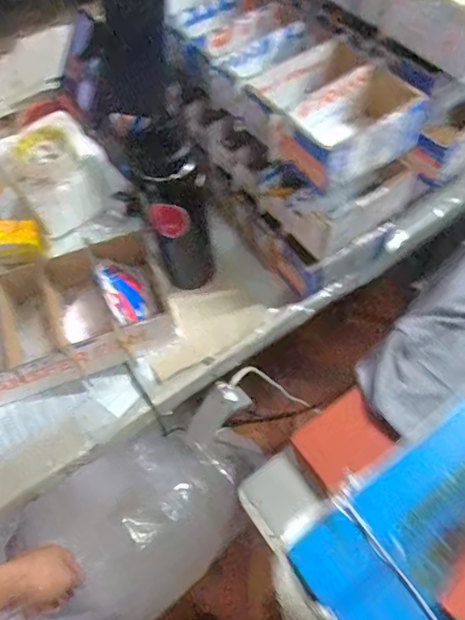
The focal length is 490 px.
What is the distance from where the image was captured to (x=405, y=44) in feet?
1.959

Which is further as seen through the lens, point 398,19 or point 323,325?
point 323,325

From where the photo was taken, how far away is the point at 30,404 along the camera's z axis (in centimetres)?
66.8

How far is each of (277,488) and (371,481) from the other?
0.160m

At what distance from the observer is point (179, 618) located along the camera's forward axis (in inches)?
45.91

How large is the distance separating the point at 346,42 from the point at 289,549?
2.070 ft

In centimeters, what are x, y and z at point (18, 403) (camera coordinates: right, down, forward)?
(-29.2, 12.7, 66.5)

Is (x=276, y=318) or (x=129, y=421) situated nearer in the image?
(x=129, y=421)

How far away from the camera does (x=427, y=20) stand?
1.847ft

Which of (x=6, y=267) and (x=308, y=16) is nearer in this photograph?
(x=308, y=16)

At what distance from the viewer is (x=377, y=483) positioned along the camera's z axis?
34.1 cm

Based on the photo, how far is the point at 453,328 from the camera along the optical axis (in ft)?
1.710

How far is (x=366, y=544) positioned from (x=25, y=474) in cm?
46.3

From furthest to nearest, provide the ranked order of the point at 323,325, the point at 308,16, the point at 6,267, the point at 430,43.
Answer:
1. the point at 323,325
2. the point at 6,267
3. the point at 308,16
4. the point at 430,43

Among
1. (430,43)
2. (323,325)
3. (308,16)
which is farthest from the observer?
(323,325)

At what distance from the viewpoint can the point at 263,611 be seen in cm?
115.4

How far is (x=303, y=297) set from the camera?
714 millimetres

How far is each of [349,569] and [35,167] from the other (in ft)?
2.203

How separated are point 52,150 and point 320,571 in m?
0.691

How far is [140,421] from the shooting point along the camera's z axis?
65.2cm

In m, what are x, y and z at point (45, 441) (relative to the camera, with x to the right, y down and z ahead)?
(-0.242, 0.171, 0.632)

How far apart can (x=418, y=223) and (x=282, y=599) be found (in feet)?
2.060

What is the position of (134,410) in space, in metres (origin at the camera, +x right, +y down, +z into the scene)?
(-0.131, 0.134, 0.653)
